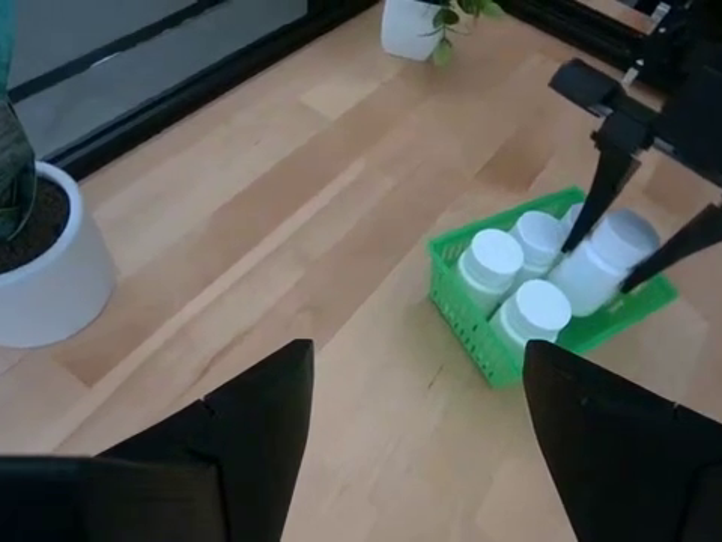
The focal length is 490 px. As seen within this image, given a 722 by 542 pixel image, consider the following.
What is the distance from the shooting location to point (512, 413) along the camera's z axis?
1.106ft

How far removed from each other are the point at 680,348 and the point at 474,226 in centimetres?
20.6

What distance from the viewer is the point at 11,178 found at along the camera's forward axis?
0.240 meters

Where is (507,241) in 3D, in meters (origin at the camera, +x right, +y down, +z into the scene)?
(0.098, -0.019, 0.326)

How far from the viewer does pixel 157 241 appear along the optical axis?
37.2 cm

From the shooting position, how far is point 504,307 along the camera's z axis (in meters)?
0.312

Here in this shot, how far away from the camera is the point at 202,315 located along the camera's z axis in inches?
13.49

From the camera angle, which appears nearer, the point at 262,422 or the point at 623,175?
the point at 262,422

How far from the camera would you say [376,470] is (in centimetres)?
30.1

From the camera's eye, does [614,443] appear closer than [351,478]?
Yes

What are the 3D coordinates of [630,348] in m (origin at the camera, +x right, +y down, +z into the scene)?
(0.213, 0.061, 0.383)

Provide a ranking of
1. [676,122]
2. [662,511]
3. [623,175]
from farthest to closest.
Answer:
1. [623,175]
2. [676,122]
3. [662,511]

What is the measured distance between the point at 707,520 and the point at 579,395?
0.027m

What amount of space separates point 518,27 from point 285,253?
0.501 meters

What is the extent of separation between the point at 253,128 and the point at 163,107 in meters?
0.080

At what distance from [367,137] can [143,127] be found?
0.668 feet

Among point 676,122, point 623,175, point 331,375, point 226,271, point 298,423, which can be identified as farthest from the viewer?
point 226,271

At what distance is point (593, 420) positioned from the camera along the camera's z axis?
75 millimetres

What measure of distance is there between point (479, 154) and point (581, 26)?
325 mm

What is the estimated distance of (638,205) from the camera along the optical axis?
48.5cm

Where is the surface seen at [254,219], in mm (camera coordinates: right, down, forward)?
(-87, -42, 399)

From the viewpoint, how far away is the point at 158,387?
1.016 feet
